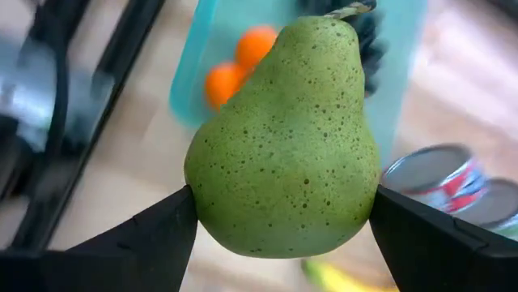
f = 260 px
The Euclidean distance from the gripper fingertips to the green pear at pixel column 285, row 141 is 3.3 centimeters.
